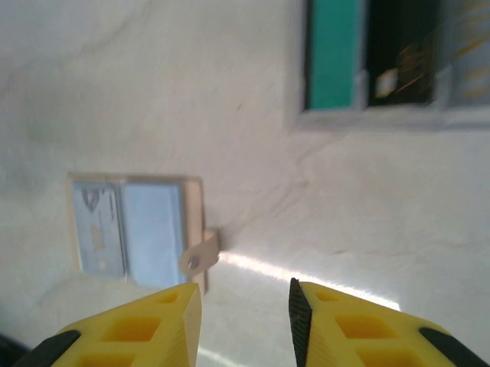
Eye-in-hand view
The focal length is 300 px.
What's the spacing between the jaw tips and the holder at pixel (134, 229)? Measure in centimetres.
20.5
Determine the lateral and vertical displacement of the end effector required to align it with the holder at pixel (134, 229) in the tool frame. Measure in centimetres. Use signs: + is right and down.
-9.9, 8.5
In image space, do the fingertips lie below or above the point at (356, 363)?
above
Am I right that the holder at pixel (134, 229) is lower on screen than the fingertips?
no
